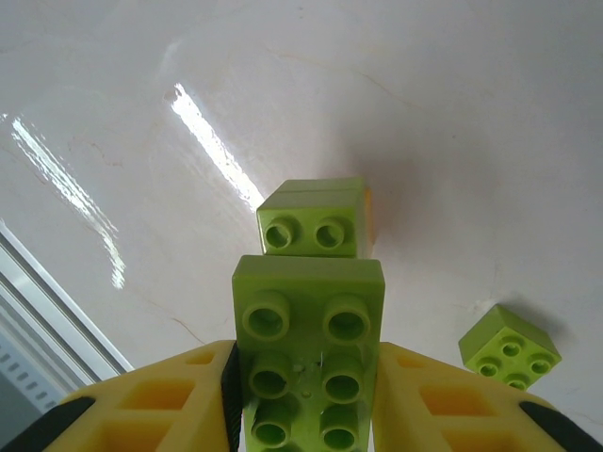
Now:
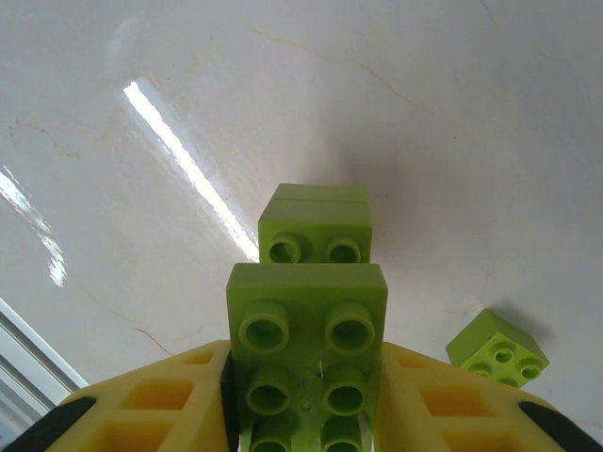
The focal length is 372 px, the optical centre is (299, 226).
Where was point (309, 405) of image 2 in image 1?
moved
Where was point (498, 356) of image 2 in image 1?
[506, 350]
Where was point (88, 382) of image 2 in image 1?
[132, 367]
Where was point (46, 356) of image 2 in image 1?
[98, 341]
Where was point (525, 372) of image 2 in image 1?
[535, 367]
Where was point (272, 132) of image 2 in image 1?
[284, 138]
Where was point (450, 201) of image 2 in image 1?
[454, 198]
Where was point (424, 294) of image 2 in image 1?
[433, 288]
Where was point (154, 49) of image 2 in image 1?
[181, 70]
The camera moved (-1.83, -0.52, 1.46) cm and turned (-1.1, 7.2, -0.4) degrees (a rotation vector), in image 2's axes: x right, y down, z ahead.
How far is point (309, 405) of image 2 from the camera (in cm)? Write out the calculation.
Same point in image 1: it moved, so can't triangulate
Depth by eye ≈ 8.3 cm
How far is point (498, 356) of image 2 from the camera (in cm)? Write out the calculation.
Same point in image 1: (506, 350)
Lens distortion: small
With the camera's turn undone = (506, 350) rotated by (1.1, -7.2, 0.4) degrees = (447, 336)
Parallax in x = 447 − 498 = -51 px
Pixels from centre = 447 − 299 = 148 px
Depth = (focal length × move right − pixels from centre × move ahead) / parallax = (372 × (-1.83) − 148 × 1.46) / (-51) = (-680.76 − 216.08) / (-51) = -896.84 / (-51) = 17.6 cm
